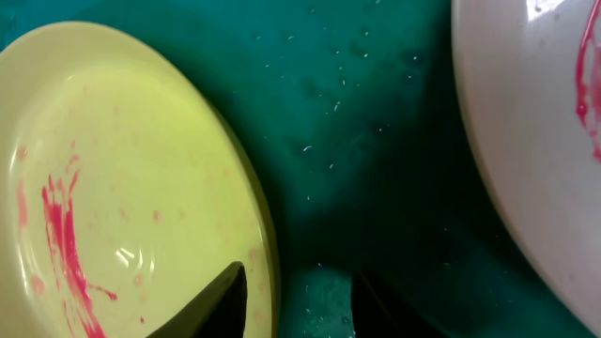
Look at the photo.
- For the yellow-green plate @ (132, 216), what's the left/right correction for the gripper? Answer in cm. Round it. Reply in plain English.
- Centering the tool tip on the yellow-green plate @ (132, 216) calls for a sideways translation of 7 cm to the left.
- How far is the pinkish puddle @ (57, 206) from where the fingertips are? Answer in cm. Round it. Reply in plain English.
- Straight-line range from the fingertips to the pinkish puddle @ (57, 206): 14 cm.
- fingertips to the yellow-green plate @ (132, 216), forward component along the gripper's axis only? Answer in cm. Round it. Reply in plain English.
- To be level with the yellow-green plate @ (132, 216), the gripper must still advance 4 cm.
